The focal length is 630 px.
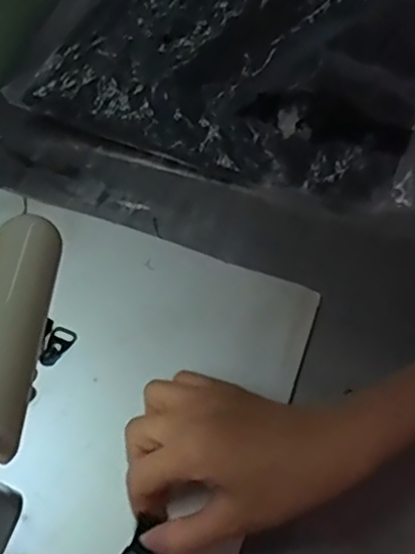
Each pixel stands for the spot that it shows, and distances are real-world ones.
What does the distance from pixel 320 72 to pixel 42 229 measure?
0.898ft

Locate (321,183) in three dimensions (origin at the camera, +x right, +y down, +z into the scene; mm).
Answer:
(80, -65, 430)

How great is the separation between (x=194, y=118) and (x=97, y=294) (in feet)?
0.47

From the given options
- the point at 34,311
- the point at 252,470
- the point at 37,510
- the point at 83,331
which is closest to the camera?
the point at 34,311

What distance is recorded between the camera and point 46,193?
44.7 cm

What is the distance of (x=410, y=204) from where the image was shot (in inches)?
16.64

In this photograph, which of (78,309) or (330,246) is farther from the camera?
(330,246)

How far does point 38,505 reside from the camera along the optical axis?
36.3cm

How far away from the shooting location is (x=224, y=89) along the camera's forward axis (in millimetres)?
450

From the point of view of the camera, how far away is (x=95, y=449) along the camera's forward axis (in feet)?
1.23

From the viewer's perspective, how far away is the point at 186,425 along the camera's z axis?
1.061 feet

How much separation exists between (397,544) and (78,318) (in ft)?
0.78

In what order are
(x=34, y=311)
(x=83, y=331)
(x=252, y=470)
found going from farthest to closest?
(x=83, y=331) → (x=252, y=470) → (x=34, y=311)

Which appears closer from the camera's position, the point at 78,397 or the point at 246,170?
the point at 78,397

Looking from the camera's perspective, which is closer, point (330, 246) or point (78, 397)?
point (78, 397)

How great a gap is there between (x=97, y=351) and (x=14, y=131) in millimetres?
186

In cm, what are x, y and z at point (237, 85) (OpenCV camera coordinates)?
(2.2, -14.2, 45.3)

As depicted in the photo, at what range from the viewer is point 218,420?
1.052 ft

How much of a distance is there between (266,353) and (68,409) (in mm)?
124

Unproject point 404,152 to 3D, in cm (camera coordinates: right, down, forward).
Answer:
(13.6, -8.6, 42.4)

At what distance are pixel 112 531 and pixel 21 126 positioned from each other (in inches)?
11.45

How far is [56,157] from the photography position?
46.0 centimetres

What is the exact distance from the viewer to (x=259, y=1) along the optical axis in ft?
1.54
